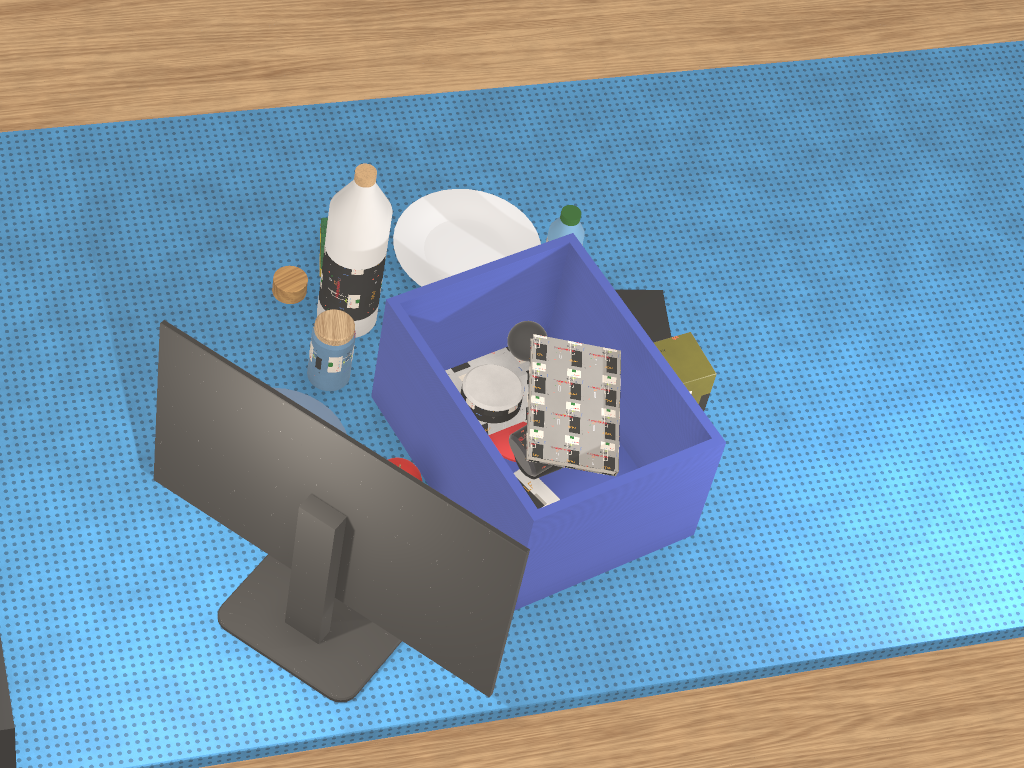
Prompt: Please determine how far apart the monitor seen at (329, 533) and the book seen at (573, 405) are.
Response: About 0.44 m.

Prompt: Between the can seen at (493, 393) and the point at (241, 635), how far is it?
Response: About 0.47 m.

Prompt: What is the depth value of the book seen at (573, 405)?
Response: About 3.32 m.

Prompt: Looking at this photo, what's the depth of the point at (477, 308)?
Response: About 3.46 m.

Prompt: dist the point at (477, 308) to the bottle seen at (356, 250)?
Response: About 0.19 m.

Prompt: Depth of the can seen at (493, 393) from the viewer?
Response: About 3.36 m.

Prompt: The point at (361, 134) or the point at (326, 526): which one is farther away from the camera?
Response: The point at (361, 134).

